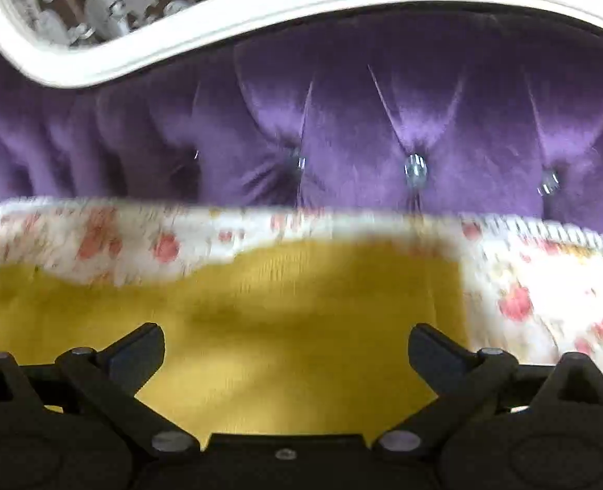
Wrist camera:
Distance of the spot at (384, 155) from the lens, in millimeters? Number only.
261
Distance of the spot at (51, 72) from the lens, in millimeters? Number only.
379
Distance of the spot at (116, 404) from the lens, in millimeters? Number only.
65
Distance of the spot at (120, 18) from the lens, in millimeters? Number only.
373
